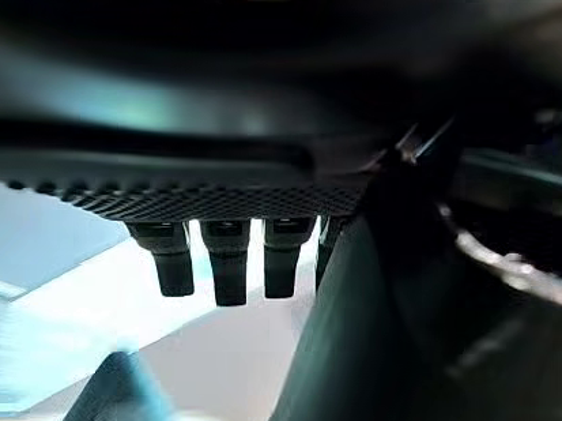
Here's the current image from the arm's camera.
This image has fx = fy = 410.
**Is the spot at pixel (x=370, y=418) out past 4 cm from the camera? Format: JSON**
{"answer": true}

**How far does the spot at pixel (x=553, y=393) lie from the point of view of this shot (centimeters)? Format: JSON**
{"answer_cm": 5.2}

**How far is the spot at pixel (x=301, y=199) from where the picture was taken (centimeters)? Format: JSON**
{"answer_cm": 8.0}

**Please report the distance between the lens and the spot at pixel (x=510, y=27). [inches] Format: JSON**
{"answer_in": 1.9}

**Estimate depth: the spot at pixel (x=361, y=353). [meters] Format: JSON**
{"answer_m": 0.061}

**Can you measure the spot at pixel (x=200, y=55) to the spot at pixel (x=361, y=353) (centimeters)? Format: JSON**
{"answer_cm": 4.6}

